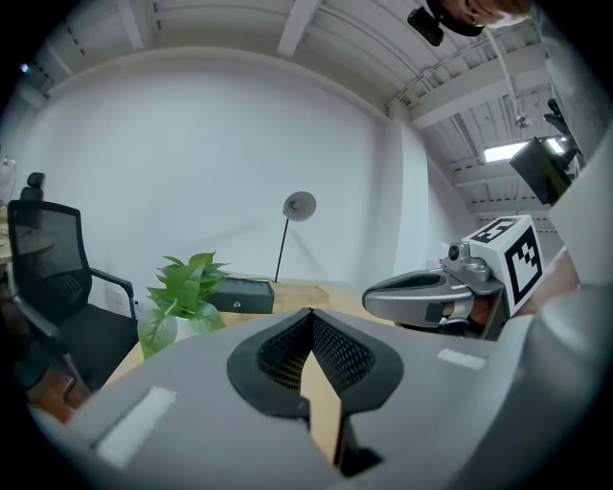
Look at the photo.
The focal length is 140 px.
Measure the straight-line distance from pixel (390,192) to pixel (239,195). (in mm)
about 1260 mm
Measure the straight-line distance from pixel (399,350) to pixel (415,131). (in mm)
about 2152 mm
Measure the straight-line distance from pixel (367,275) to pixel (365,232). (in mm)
about 403 mm
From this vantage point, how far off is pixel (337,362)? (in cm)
about 6.7 cm
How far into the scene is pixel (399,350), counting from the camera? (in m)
about 0.046 m
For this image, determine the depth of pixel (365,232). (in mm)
about 1233 mm
